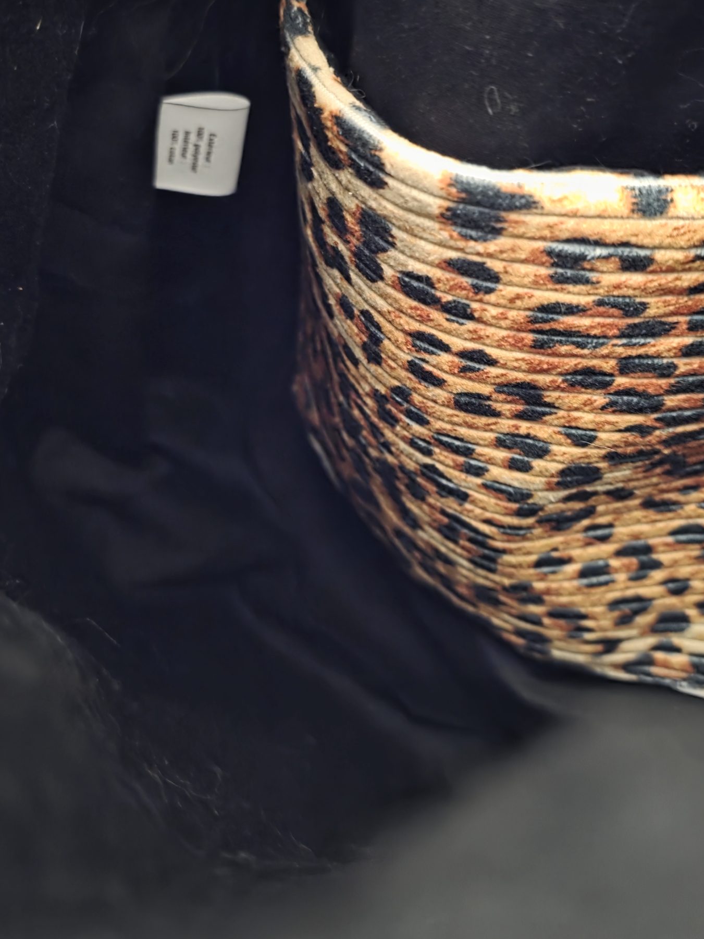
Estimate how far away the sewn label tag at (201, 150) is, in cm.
24.5
